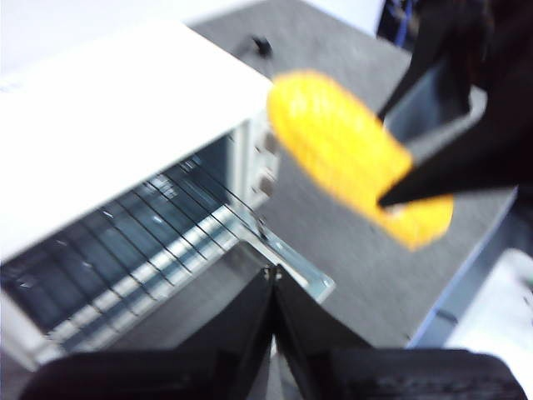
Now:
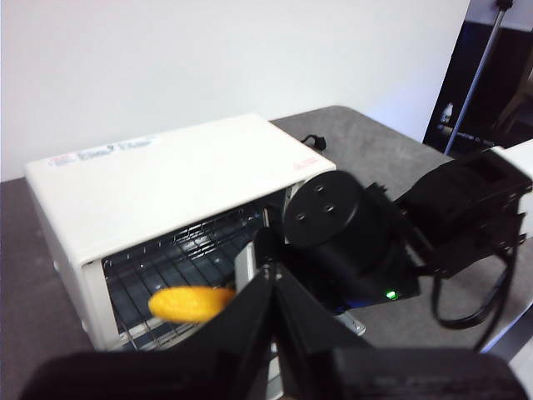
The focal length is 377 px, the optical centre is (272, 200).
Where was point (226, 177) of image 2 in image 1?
[139, 128]
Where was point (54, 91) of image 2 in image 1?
out of view
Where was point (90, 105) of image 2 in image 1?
out of view
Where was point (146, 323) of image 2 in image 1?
[69, 323]
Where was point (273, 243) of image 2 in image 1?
moved
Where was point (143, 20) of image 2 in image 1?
out of view
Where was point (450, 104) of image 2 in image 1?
out of view
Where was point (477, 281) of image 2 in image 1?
hidden
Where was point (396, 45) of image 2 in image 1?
out of view
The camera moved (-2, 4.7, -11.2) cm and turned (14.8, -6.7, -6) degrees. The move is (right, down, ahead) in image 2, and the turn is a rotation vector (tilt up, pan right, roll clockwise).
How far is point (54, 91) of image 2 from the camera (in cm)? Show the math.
Same point in image 1: out of view, so can't triangulate
Depth by eye ≈ 73.6 cm
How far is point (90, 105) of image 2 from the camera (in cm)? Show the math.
Same point in image 1: out of view, so can't triangulate
Depth by eye ≈ 79.0 cm
